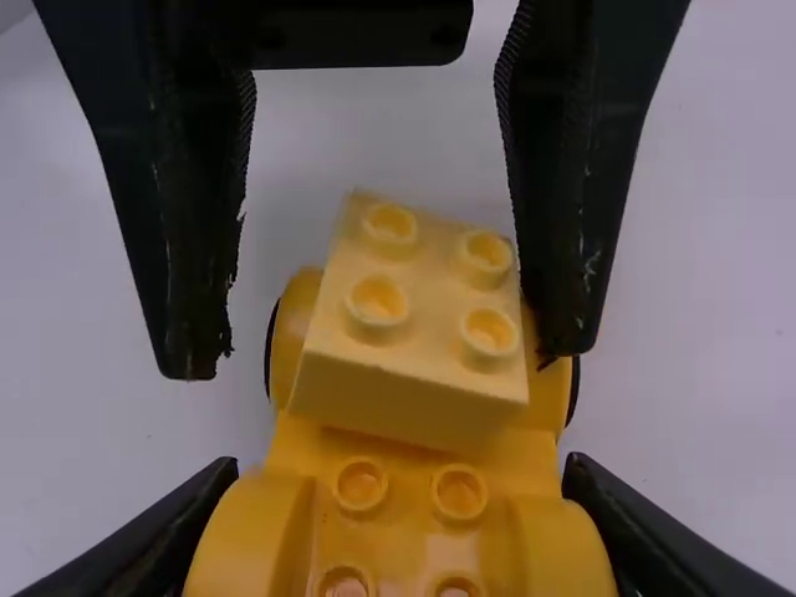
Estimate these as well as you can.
(1) how far is the hand from the car seen at (411, 524) at the finger tips
(in meters)
Solution: 0.019
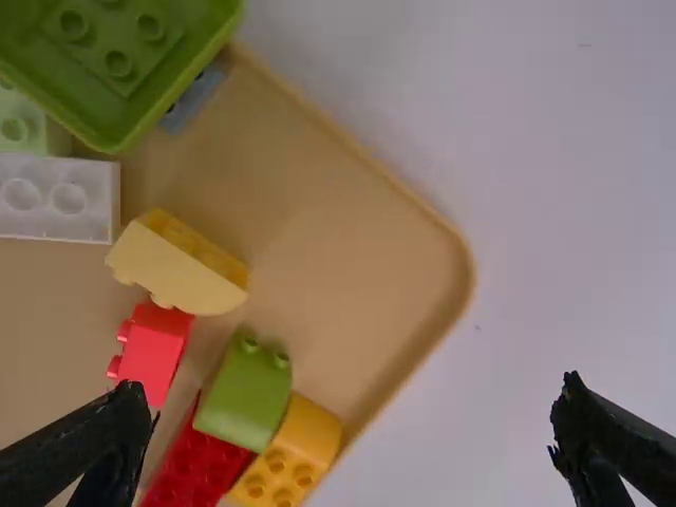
(2) how far is the hand from the pale yellow sloped block seen at (180, 263) at the finger tips
(in meters)
Solution: 0.092
